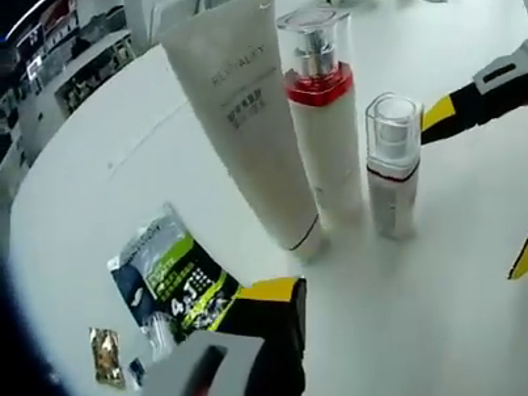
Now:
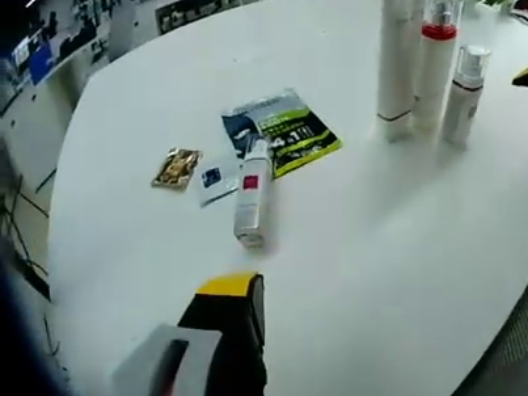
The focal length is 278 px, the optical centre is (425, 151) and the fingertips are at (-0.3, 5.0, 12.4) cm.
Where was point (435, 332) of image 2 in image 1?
out of view
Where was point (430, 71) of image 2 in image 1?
[324, 152]
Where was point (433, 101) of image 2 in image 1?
[345, 186]
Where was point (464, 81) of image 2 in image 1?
[386, 169]
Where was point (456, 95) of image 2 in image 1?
[380, 187]
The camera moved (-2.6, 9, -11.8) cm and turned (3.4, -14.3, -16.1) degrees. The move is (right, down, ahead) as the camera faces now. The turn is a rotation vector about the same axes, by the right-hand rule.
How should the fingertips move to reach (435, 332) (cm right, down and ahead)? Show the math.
In image 1: out of view, so can't triangulate
Depth by eye: about 17.6 cm
Right of the camera: about 0.8 cm
Down from the camera: about 13.6 cm
From the fingertips = (right, down, depth) - fingertips = (0.8, 13.6, 17.6) - (-0.3, 5.0, 12.4) = (1.1, 8.6, 5.2) cm
Between the fingers? no
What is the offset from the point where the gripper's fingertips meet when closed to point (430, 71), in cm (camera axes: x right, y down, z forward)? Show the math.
In image 1: (324, 152)
Lens distortion: small
With the camera's turn undone = (324, 152) rotated by (-3.4, 14.3, 16.1) degrees = (398, 151)
Shift in y = 151 - 71 = 80 px
Pixels from centre = 151 - 151 = 0 px
Depth = (focal length * move down - pixels from centre * move ahead) / shift = (278 * 9 - 0 * (-11.8)) / 80 = (2502 - 0) / 80 = 2502 / 80 = 31.3 cm
Right of the camera: about 0.6 cm
Down from the camera: about -9.2 cm
From the fingertips = (right, down, depth) - fingertips = (0.6, -9.2, 31.3) - (-0.3, 5.0, 12.4) = (0.9, -14.2, 18.9) cm
Between the fingers? no
